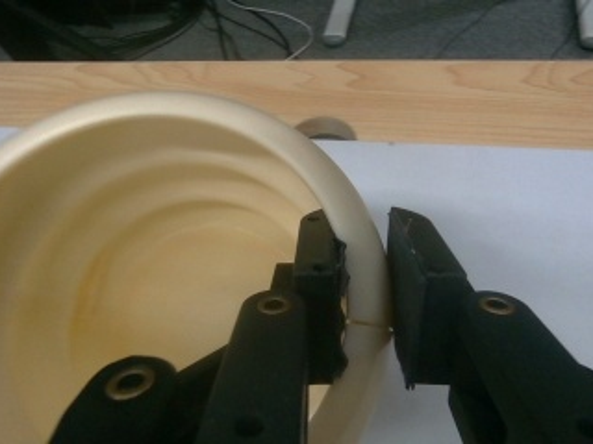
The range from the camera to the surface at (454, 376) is seven centimetres.
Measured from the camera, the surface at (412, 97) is twenty-seven centimetres away.
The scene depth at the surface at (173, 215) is fourteen centimetres.
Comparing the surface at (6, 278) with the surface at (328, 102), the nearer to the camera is the surface at (6, 278).
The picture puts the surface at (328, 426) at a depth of eight centimetres.
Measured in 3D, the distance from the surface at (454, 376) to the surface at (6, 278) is thirteen centimetres.
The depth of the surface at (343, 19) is one hundred thirty-two centimetres.
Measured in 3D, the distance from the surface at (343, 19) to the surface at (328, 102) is one hundred twenty centimetres.
